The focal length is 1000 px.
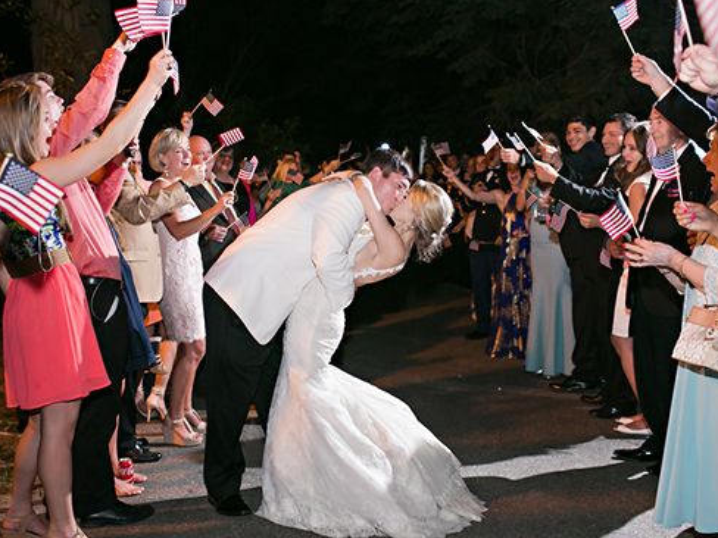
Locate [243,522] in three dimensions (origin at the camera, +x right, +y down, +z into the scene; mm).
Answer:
(-644, 1416, 5571)

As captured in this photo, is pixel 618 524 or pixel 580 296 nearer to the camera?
pixel 618 524

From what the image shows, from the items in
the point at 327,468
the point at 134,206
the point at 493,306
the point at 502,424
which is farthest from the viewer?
the point at 493,306

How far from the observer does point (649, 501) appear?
6087 mm

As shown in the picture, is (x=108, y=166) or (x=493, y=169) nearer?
(x=108, y=166)

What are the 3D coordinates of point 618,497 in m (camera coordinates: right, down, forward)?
(1.59, 1.40, 6.16)

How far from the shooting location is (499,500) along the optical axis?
238 inches

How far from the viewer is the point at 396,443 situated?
5.56 meters

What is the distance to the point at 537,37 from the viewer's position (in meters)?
21.4

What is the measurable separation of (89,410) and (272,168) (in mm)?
12100

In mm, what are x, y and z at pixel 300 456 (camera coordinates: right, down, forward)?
(-318, 1026, 5466)

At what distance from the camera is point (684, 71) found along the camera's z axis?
3620 mm

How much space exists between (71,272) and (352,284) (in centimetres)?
155

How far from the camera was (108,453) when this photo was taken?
18.3 ft

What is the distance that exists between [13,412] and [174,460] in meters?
2.31

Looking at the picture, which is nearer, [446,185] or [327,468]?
[327,468]

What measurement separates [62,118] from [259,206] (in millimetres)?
6527

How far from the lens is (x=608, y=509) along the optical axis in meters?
5.93

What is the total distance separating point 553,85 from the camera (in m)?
20.4

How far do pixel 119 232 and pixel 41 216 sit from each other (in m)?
3.31

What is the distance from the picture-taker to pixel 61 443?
15.6 ft

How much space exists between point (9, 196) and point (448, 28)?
1849 cm

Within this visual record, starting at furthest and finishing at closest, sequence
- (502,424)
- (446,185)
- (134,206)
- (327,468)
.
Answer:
(446,185) → (502,424) → (134,206) → (327,468)
